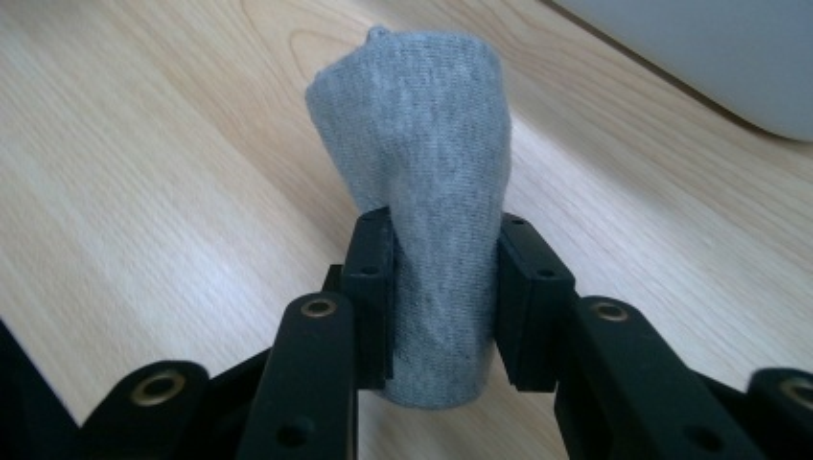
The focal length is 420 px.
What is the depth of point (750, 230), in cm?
13.0
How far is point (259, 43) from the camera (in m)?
0.160
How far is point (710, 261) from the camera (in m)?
0.128
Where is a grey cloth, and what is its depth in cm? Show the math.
Pixel: (407, 106)
Opposite edges: (390, 33), (482, 383)
Apparent size = √((482 − 390)² + (383 − 33)²) = 362 px
True size ≈ 7.5 cm
Depth = focal length × true size / apparent size = 420 × 7.5 / 362 = 8.7 cm
